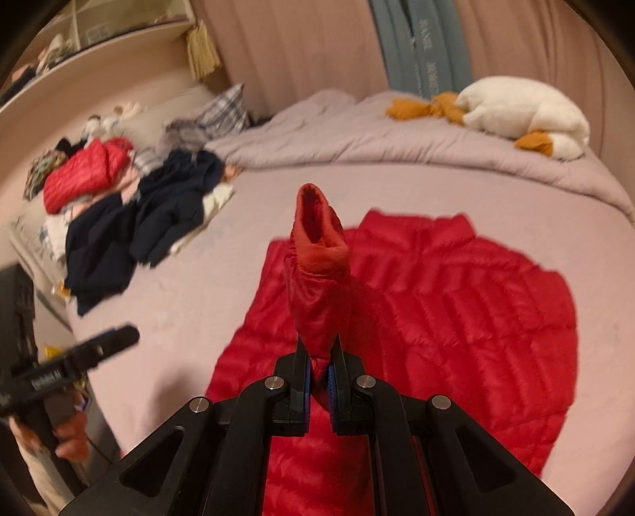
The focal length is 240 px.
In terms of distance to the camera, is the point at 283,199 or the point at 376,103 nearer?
the point at 283,199

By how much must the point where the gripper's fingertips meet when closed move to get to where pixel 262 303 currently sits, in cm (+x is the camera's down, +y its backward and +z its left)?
(0.5, -20.2, 7.7)

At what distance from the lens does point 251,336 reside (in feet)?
1.019

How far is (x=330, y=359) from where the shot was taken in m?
0.085

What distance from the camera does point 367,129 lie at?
68.0 centimetres

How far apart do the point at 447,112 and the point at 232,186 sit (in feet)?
2.591

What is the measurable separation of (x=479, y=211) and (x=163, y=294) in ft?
2.230

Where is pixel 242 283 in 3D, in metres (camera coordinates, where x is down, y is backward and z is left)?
(0.020, -0.418, 0.132)

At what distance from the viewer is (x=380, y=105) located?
0.899m

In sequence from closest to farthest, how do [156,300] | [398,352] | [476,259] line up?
[398,352] → [476,259] → [156,300]

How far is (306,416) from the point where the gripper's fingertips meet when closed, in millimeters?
65

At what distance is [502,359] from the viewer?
194 mm

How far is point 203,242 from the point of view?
564 millimetres

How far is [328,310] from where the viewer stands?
8.2cm

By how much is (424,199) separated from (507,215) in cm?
18.3

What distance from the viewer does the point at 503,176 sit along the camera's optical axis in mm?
458

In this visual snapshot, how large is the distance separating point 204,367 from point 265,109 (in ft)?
5.120

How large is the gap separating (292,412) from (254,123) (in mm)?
1517

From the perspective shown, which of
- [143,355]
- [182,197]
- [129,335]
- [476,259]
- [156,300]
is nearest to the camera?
[129,335]

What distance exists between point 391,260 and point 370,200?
23.2cm

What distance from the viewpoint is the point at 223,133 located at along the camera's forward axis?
1023 millimetres

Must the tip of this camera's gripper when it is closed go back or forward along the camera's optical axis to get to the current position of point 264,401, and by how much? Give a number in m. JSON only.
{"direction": "back", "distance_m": 0.065}

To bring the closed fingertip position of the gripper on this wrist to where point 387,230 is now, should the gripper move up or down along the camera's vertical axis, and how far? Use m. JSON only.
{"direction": "up", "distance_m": 0.103}

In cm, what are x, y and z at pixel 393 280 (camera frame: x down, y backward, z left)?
(0.9, -29.0, -9.3)

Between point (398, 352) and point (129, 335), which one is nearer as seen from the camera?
point (129, 335)

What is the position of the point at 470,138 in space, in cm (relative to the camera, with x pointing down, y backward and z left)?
(-36.9, -50.5, -42.2)

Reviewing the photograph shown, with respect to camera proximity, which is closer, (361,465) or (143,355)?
(361,465)
